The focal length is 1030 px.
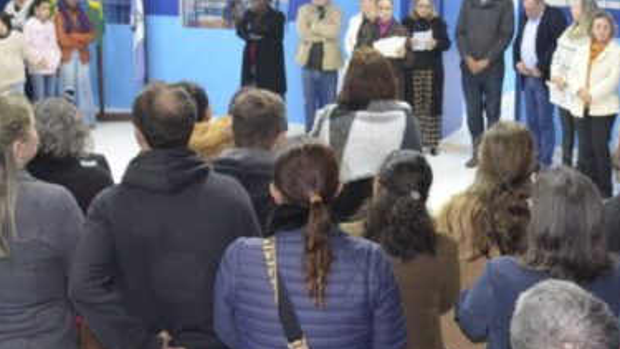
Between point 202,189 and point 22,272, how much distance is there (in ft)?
1.73

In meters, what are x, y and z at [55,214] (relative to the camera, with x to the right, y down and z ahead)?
(-0.69, 0.11, 2.91)

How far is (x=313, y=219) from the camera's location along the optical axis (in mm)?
2563

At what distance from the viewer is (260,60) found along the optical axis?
1048 centimetres

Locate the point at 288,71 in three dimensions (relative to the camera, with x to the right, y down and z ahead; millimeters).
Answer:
(-233, -1157, 11776)

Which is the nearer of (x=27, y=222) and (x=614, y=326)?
(x=614, y=326)

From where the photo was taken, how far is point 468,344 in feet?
10.2

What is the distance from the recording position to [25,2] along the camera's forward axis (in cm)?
1161

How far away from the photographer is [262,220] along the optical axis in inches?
147

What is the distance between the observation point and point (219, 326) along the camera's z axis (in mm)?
2694

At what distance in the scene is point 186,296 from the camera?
286 centimetres

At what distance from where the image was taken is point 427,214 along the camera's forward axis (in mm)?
2883

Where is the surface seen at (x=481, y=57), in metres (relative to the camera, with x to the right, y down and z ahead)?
(1.59, -1.09, 9.47)

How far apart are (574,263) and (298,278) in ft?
2.26

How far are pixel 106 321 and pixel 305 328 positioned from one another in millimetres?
564

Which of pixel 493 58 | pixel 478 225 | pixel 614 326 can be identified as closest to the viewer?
pixel 614 326

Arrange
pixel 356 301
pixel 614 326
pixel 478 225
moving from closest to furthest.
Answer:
pixel 614 326 → pixel 356 301 → pixel 478 225

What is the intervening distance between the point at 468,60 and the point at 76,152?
20.9 feet

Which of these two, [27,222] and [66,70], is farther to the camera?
[66,70]

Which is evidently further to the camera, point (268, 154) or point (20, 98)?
point (268, 154)

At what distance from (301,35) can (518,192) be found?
23.9 feet

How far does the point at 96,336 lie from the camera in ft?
9.25

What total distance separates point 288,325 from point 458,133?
8.86m
